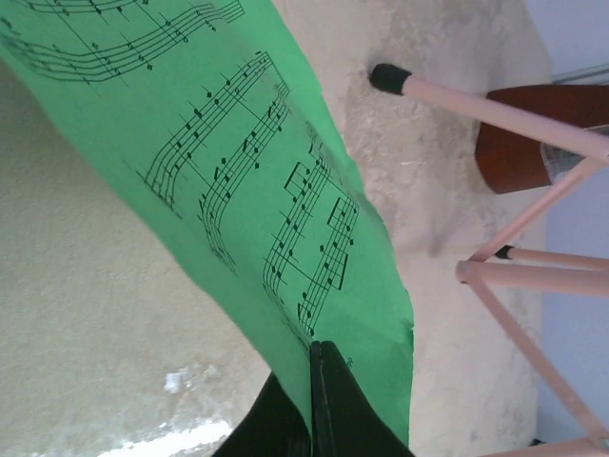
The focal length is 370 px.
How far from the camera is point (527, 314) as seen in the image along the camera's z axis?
0.605 meters

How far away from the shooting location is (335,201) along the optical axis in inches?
9.00

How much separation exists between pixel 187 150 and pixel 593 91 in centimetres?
42.4

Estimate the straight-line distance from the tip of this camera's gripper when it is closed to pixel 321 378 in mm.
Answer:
26

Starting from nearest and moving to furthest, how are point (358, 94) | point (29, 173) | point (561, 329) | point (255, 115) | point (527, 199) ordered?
point (29, 173) < point (255, 115) < point (358, 94) < point (527, 199) < point (561, 329)

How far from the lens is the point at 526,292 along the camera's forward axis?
59.7 centimetres

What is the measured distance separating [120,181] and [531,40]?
2.272 ft

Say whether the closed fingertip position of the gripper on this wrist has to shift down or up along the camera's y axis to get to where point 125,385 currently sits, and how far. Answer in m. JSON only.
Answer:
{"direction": "down", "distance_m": 0.030}

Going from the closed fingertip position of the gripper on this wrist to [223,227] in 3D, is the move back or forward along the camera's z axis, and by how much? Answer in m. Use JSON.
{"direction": "forward", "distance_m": 0.072}

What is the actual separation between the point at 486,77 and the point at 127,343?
0.480 meters

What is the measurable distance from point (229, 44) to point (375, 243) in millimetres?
152

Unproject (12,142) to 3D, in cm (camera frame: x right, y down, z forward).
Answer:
(-9.8, -2.9, 12.3)

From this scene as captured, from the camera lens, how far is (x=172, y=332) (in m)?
0.165

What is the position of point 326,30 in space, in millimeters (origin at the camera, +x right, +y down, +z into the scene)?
(13, -127, 237)

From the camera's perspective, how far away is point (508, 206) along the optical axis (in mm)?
523

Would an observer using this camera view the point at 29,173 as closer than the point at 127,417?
Yes

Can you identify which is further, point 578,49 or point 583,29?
point 578,49

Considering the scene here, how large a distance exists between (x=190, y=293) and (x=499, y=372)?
489 millimetres

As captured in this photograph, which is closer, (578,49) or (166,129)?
(166,129)

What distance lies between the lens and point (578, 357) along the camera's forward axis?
0.696 metres

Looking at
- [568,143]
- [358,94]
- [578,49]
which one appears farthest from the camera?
[578,49]

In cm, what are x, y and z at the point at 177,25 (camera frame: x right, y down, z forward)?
(-5.7, -9.0, 16.2)

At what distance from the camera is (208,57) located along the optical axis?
0.173 meters

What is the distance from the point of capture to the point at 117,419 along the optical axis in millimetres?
149

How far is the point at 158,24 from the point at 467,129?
35.0cm

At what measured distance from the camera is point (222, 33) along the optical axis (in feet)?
0.588

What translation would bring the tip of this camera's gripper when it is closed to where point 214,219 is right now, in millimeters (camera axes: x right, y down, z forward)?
(-42, -38, 70)
